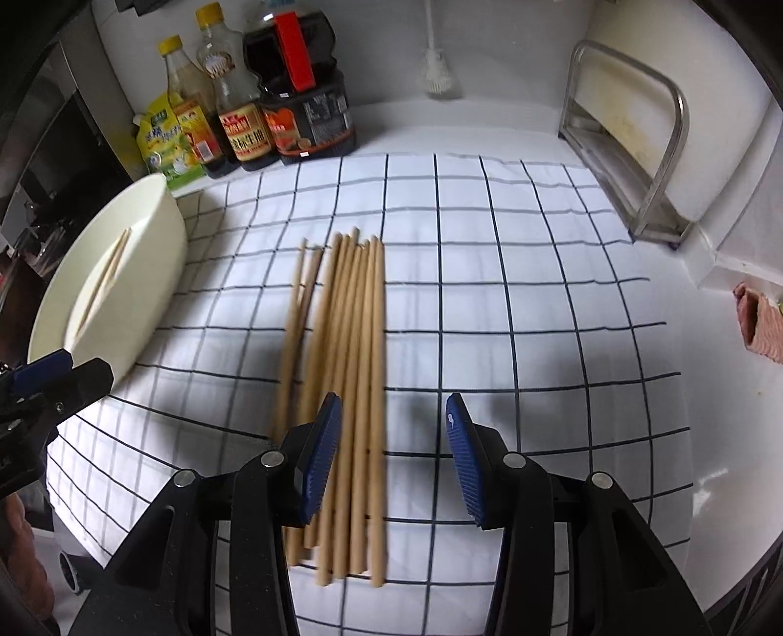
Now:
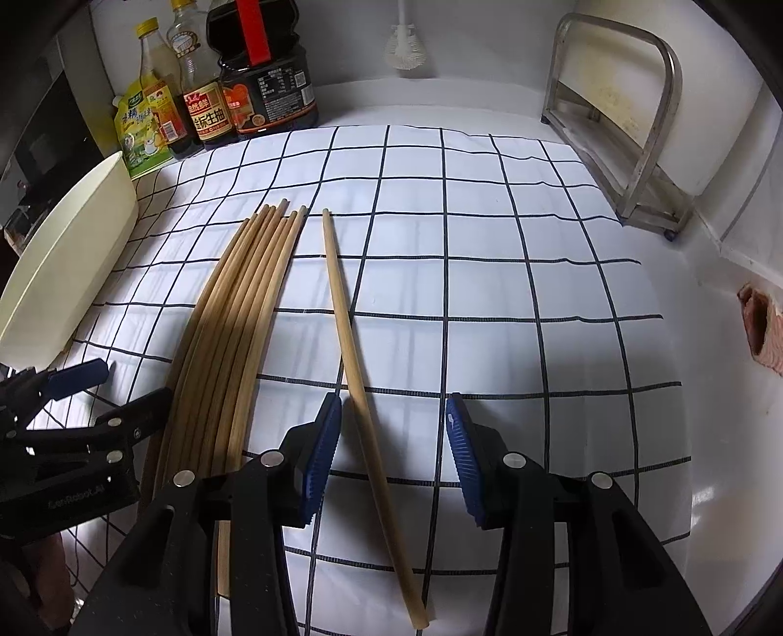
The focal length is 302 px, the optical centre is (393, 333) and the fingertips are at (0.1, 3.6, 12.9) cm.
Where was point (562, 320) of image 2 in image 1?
[592, 330]
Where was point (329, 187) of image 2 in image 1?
[394, 216]
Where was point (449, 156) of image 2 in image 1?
[493, 187]
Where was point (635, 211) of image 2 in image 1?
[645, 230]
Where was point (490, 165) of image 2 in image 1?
[527, 194]
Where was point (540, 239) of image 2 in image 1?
[573, 264]
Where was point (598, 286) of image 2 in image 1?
[618, 302]
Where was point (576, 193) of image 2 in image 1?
[598, 219]
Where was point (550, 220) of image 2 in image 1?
[580, 246]
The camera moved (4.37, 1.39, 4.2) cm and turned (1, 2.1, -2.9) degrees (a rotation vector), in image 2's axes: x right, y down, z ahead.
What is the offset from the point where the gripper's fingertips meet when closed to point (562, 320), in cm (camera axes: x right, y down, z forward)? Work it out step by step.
In image 1: (592, 330)
Lens distortion: too large to triangulate
Depth by eye ≈ 13.3 cm
Right of the camera ≈ 8.4 cm
Down from the camera ≈ -0.7 cm
Offset = (right, down, depth) - fingertips = (8.4, -0.7, 13.3) - (0.1, 3.6, 12.9) = (8.3, -4.3, 0.4) cm
Between the fingers? no
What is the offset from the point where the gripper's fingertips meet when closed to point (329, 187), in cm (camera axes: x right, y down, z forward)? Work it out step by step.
In image 1: (394, 216)
Lens distortion: too large to triangulate
Depth by eye ≈ 20.2 cm
Right of the camera ≈ -4.8 cm
Down from the camera ≈ -10.9 cm
Offset = (right, down, depth) - fingertips = (-4.8, -10.9, 20.2) - (0.1, 3.6, 12.9) = (-4.9, -14.5, 7.3) cm
Between the fingers? no
